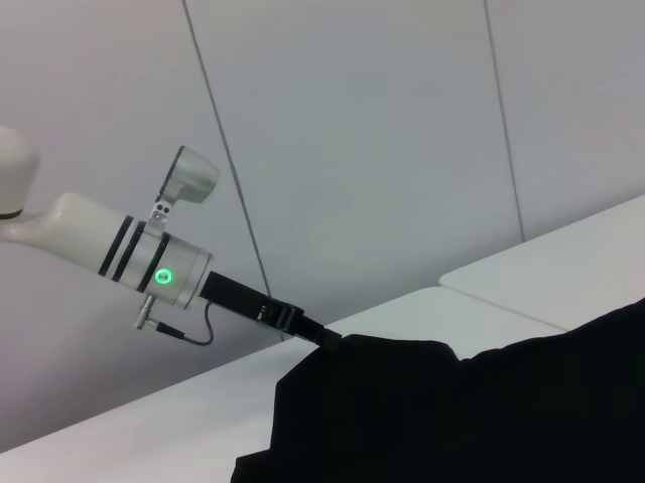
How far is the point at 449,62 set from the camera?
0.827 m

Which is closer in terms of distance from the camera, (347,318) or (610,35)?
(347,318)

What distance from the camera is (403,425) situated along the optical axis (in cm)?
49.6

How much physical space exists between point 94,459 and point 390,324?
1.136ft

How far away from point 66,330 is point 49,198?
0.162 m

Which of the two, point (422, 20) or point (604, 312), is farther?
point (422, 20)

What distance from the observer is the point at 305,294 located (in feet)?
2.752

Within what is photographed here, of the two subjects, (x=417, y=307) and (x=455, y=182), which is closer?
(x=417, y=307)

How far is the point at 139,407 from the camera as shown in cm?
68.5

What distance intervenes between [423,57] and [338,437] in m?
0.525

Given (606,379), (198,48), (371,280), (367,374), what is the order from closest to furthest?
(606,379) → (367,374) → (198,48) → (371,280)

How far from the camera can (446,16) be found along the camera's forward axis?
2.662 feet

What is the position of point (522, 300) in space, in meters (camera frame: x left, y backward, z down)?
(-0.220, -0.697, 0.065)

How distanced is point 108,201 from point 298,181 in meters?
0.236

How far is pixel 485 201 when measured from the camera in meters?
0.890

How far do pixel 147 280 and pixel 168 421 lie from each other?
0.210 meters

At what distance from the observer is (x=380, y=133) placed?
32.27 inches

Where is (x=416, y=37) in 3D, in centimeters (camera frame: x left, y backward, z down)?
(-11.6, -80.5, -27.0)

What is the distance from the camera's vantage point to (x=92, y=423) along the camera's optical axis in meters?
0.673

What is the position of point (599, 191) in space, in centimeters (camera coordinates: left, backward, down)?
(-41.8, -95.0, -8.0)

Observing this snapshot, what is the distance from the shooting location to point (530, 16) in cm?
85.0

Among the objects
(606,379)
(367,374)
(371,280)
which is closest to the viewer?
(606,379)

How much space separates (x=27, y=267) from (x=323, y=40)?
448mm
